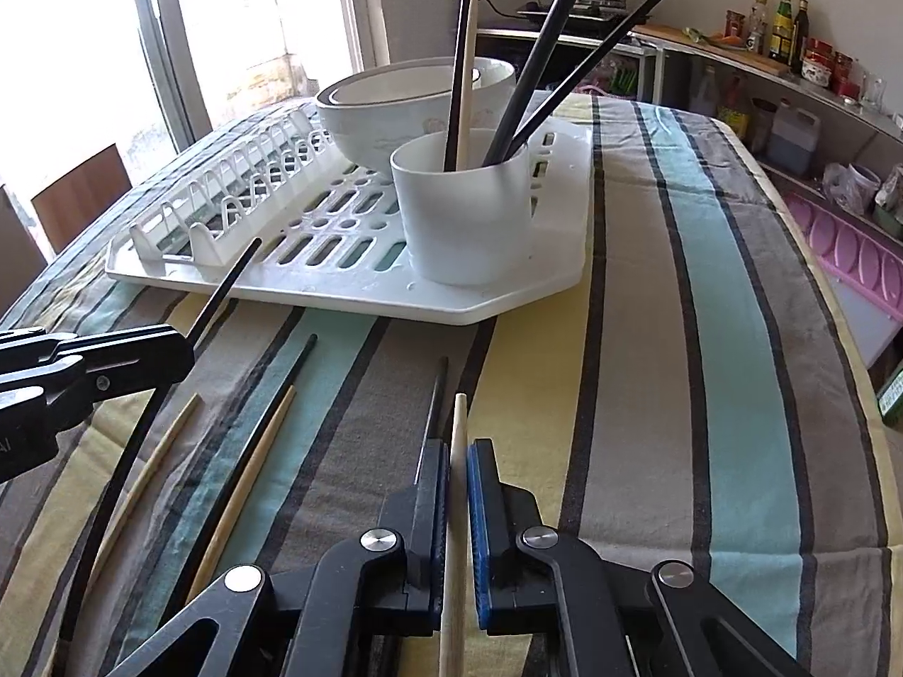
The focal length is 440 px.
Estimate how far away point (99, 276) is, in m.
0.301
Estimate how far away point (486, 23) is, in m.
1.273
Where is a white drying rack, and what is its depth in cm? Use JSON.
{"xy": [323, 215], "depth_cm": 29.4}
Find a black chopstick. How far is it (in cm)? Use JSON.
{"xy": [512, 122], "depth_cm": 15.7}
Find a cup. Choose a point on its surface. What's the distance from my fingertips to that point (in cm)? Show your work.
Where the fingertips would meet: at (456, 464), depth ≈ 12.9 cm
Cup: at (465, 221), depth ≈ 19.1 cm
Ahead = object depth - fingertip depth = 19.1 - 12.9 = 6.2 cm
Right of the fingertips ≈ 0.5 cm
Down from the fingertips ≈ -9.1 cm
Total distance = √(ahead² + right² + down²) = √(6.2² + 0.5² + (-9.1)²) = 11.0 cm
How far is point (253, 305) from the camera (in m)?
0.241
